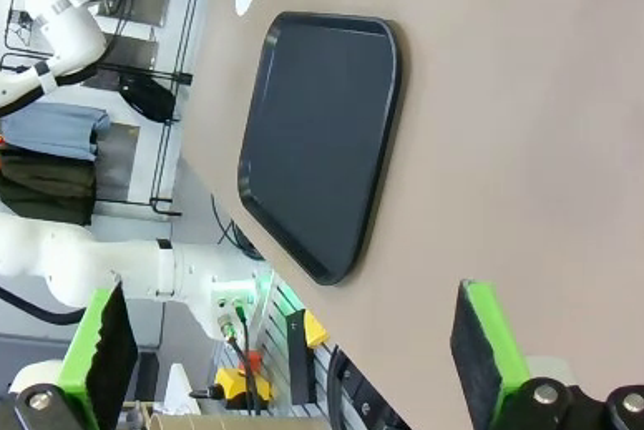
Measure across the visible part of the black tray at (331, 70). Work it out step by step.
Physical span ≈ 26.4 cm
Edge pixels: (292, 255), (342, 16)
Span in pixels = √((342 - 292)² + (255 - 16)²) = 244 px
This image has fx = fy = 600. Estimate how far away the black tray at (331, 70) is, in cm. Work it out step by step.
Depth = focal length × physical span / span in pixels = 600 × 26.4 / 244 = 64.9 cm
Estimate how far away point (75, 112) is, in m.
4.185
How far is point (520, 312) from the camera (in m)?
0.355
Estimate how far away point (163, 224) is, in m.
4.611
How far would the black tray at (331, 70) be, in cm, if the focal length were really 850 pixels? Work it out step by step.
Depth = focal length × physical span / span in pixels = 850 × 26.4 / 244 = 92.0 cm
